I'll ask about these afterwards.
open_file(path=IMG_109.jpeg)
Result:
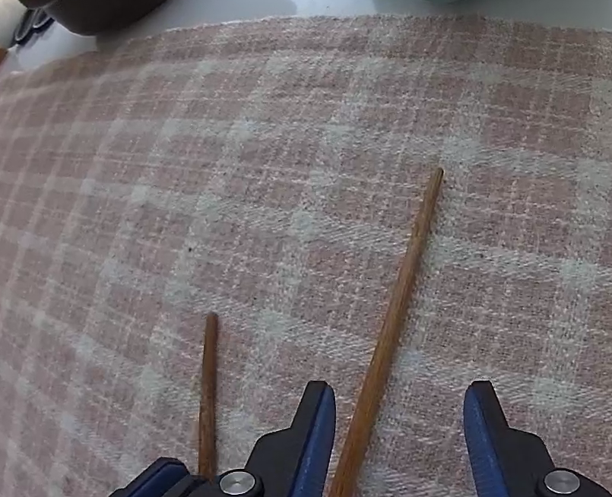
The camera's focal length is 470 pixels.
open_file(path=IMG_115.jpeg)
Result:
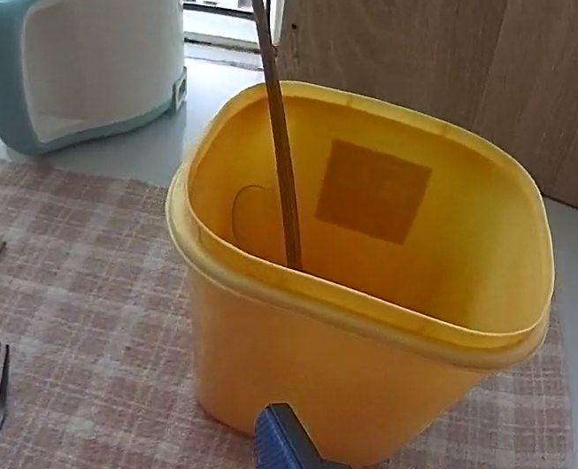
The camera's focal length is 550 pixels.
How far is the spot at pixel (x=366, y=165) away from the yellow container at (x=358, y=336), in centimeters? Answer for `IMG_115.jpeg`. Roughly 11 cm.
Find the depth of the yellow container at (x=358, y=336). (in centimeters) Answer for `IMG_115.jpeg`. I'd say 17 cm.
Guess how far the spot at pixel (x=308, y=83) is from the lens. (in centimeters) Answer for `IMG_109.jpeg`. The depth is 20 cm.
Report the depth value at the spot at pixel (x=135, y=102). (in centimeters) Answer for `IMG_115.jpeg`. Depth: 40 cm.
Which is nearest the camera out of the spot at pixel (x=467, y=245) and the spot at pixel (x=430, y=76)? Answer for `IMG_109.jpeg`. The spot at pixel (x=467, y=245) is closer to the camera.
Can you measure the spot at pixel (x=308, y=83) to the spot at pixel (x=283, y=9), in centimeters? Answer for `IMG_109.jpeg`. roughly 7 cm
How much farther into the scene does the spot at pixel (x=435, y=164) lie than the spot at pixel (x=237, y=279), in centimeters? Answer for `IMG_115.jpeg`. Around 8 cm deeper.
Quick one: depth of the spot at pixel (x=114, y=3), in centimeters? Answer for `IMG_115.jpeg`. I'd estimate 33 cm.
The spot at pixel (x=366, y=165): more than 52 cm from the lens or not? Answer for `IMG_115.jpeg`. No.
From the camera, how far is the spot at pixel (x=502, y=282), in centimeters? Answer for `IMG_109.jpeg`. It's roughly 14 cm from the lens.
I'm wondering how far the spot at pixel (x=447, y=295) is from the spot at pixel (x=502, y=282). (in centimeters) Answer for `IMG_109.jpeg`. About 2 cm, straight-line.
